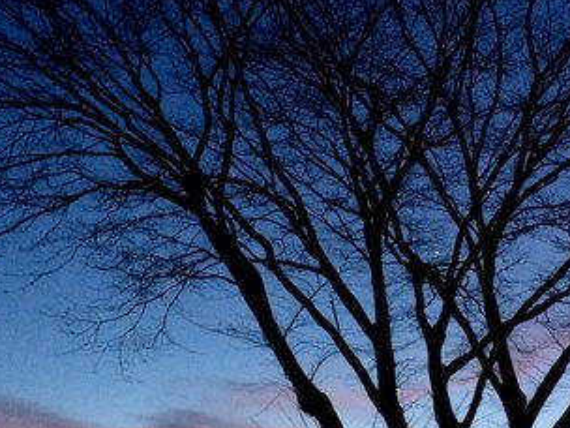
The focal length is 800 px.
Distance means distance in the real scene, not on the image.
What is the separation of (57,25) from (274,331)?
11.5 ft

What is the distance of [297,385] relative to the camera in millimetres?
7103

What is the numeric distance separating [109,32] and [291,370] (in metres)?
3.60

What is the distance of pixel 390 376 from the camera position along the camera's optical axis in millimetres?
6936

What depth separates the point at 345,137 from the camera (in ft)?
25.4

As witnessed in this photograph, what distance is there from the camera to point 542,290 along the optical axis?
7486 mm

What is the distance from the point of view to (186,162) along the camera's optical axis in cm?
768

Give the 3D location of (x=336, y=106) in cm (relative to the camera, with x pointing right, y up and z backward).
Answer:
(49, 101, -757)

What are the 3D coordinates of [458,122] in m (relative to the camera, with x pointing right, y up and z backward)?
(1.67, 0.88, -7.61)

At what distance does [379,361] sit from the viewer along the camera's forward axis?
23.0 ft

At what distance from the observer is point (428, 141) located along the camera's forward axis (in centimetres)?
766

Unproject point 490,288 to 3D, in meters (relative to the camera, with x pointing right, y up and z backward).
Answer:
(1.90, -0.69, -7.23)

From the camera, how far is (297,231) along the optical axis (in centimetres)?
797

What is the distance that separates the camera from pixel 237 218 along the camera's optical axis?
784 cm
